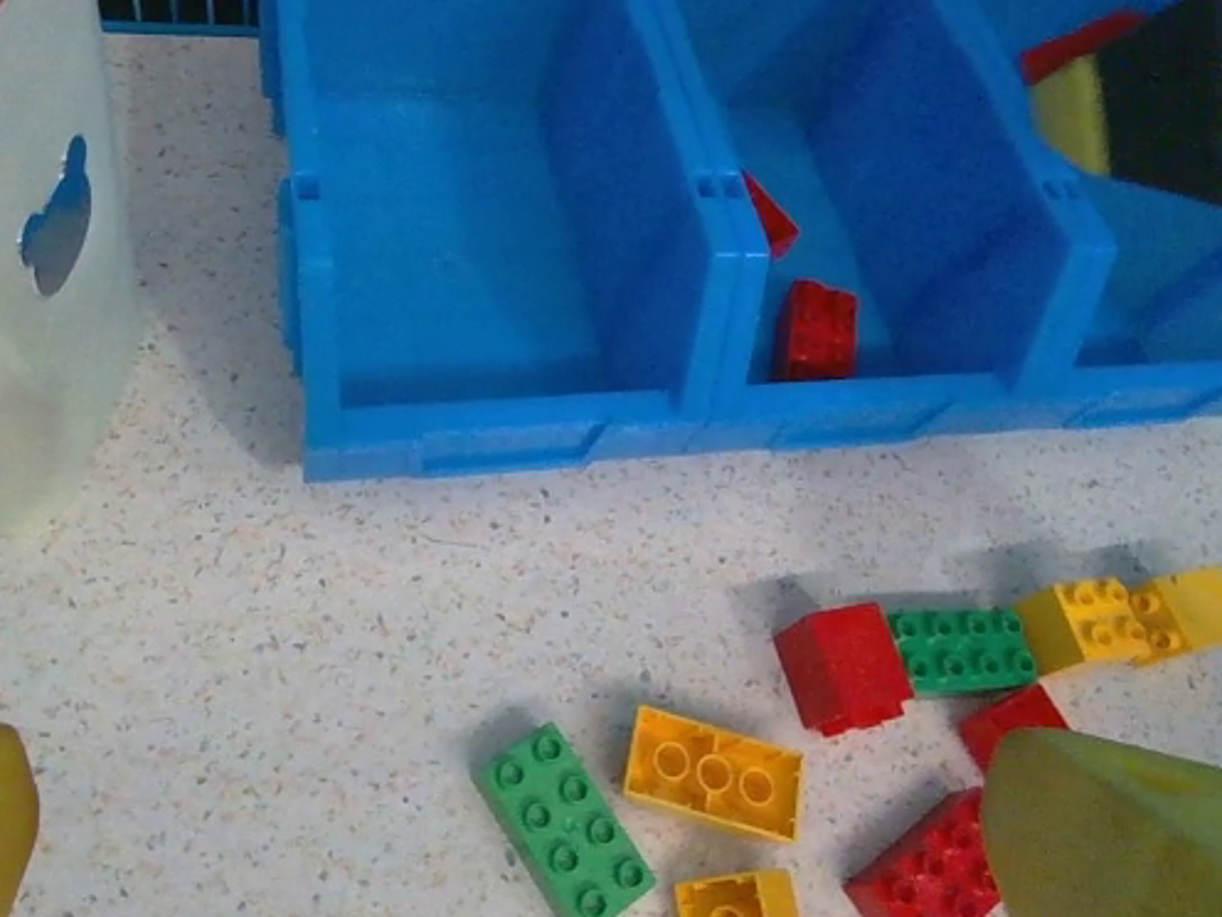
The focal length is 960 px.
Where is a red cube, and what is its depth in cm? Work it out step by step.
Position in the image: (843, 664)
Opposite edges: (824, 612), (864, 726)
Apparent size = √((864 - 824)² + (726 - 612)²) = 121 px
Real size ≈ 4.3 cm
Depth = focal length · real size / apparent size = 960 · 4.3 / 121 = 34.1 cm
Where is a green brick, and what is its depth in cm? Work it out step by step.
Position in the image: (592, 873)
Opposite edges: (510, 746), (617, 915)
Apparent size = √((617 - 510)² + (915 - 746)²) = 200 px
Real size ≈ 6.3 cm
Depth = focal length · real size / apparent size = 960 · 6.3 / 200 = 30.2 cm
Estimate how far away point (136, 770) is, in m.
0.324
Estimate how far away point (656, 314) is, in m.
0.380
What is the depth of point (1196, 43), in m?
0.244
